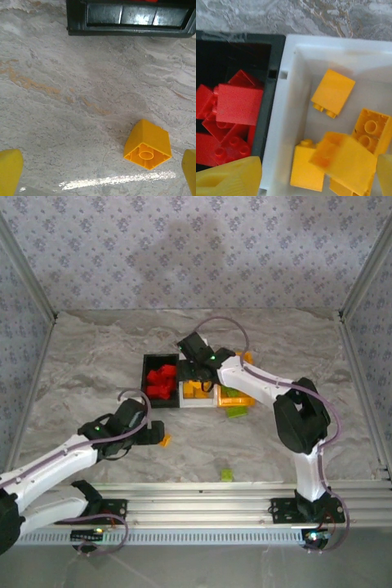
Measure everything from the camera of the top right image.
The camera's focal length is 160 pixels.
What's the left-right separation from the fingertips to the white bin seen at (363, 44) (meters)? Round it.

0.03 meters right.

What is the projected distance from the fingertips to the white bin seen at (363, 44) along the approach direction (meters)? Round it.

Looks like 0.06 meters.

